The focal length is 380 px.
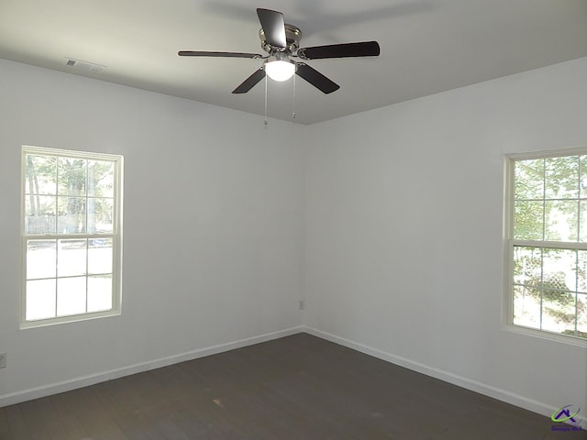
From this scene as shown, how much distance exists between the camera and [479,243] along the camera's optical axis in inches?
139

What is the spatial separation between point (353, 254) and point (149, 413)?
8.91ft

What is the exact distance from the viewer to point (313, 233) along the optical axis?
520 centimetres

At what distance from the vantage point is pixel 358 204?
462cm

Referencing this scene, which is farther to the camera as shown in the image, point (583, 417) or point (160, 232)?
point (160, 232)

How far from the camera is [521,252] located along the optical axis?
3.37m

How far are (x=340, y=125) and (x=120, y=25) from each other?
2.87 m

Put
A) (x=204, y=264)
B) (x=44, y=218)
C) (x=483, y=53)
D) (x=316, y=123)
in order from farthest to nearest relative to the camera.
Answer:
(x=316, y=123) > (x=204, y=264) > (x=44, y=218) > (x=483, y=53)

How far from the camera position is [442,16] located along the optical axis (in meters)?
2.35

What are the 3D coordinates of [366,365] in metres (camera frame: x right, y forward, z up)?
(0.78, 4.11, -1.56)

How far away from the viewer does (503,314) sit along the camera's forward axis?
3371 mm

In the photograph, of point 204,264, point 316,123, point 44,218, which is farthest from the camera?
point 316,123

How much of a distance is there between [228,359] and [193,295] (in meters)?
0.80

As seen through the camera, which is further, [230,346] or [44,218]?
[230,346]

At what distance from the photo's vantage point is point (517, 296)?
338 cm

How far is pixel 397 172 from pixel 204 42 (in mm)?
2423

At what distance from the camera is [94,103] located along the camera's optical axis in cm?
355

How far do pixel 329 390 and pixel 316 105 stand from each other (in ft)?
9.62

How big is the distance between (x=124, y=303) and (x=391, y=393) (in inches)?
105

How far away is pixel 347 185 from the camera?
4.75 metres

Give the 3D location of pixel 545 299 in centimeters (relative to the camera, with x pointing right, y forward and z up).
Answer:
(212, 322, -67)

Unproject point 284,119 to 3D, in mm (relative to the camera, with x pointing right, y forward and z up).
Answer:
(-113, 4988, 1306)

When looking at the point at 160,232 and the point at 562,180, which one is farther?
the point at 160,232
